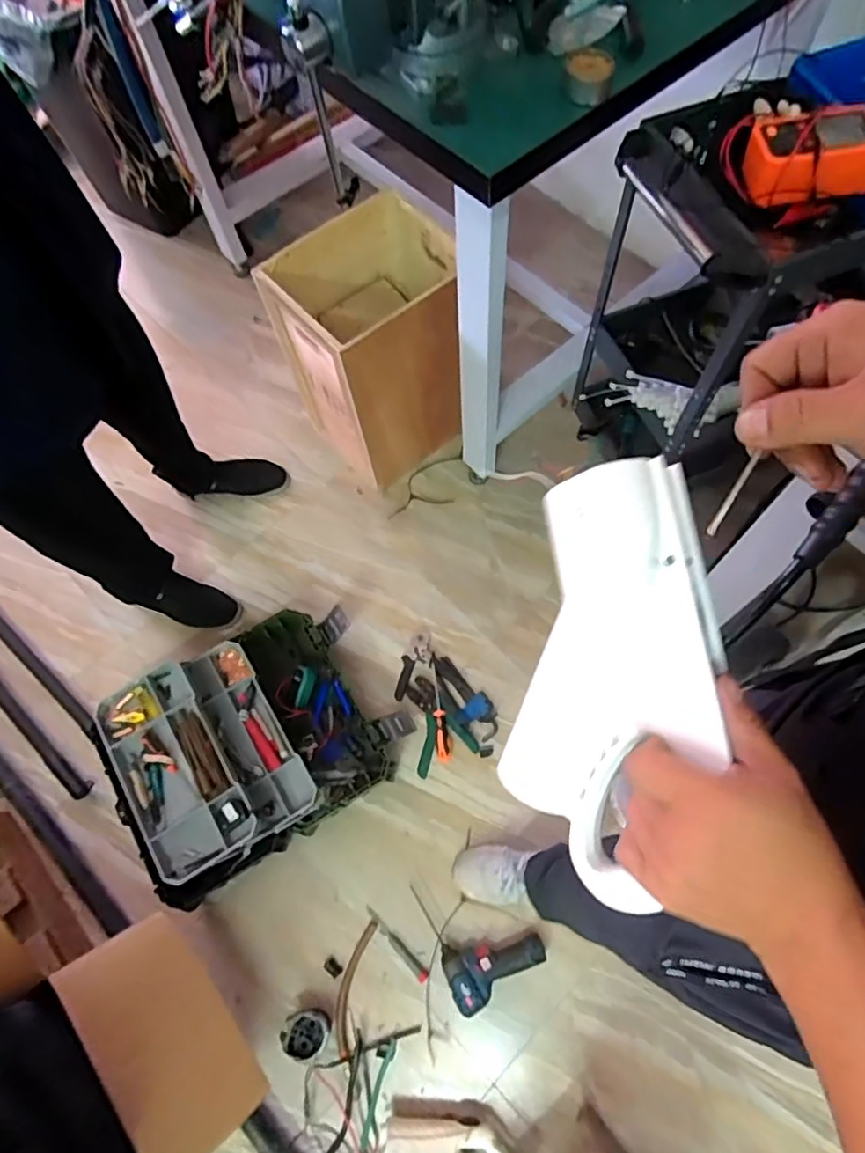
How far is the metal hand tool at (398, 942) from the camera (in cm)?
114.4
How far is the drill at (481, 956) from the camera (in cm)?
113.2
